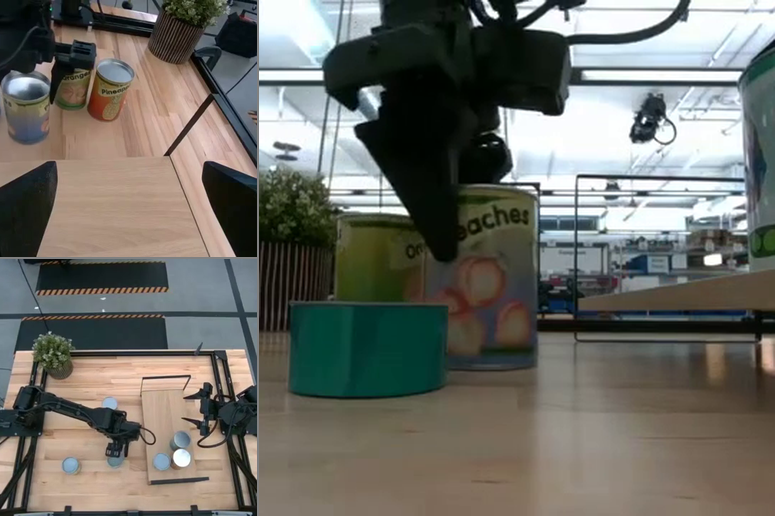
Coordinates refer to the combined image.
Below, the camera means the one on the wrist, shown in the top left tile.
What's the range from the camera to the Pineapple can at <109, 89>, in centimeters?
40.0cm
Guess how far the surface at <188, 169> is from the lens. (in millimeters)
436mm
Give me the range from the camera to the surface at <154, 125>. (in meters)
0.488m
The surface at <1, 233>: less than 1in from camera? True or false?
false
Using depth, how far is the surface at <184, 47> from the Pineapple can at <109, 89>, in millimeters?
337mm
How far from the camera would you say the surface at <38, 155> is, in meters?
0.362m
